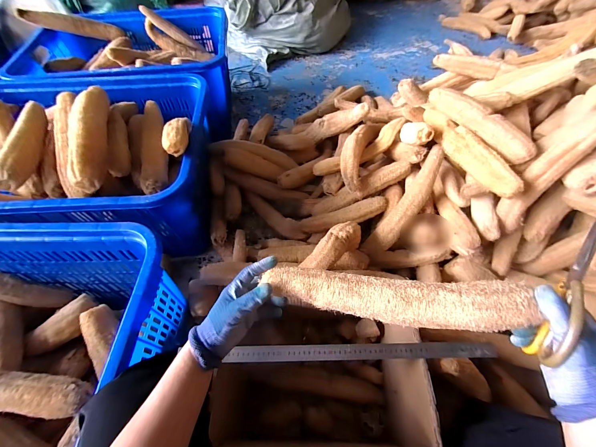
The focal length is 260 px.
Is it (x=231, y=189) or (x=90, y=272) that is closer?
(x=90, y=272)

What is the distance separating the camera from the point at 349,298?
1.165ft

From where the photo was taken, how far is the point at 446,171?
843 millimetres

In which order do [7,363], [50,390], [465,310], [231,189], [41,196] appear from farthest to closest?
[231,189], [41,196], [7,363], [50,390], [465,310]

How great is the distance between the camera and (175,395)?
319mm

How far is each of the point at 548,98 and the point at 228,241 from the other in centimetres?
118.9

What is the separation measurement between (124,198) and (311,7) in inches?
68.16

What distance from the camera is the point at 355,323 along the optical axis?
72.0cm

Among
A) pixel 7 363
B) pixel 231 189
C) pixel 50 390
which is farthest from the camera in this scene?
pixel 231 189

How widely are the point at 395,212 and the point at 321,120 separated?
579 mm

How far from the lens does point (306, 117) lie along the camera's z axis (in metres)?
1.320

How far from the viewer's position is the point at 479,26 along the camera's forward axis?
2.023 metres

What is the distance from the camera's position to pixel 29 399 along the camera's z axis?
0.532 metres

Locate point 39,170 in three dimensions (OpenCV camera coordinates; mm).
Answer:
(-727, -149, 743)

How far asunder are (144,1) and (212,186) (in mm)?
1547

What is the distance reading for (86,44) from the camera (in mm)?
1307

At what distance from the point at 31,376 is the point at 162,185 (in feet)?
1.621

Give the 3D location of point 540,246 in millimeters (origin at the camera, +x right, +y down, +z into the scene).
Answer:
(685, 66, 747)

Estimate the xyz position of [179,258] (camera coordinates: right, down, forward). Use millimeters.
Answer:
(-415, 123, 927)

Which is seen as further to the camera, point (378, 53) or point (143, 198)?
point (378, 53)

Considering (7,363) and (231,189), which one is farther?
(231,189)

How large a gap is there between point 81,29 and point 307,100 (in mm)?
1119

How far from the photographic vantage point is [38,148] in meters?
0.739
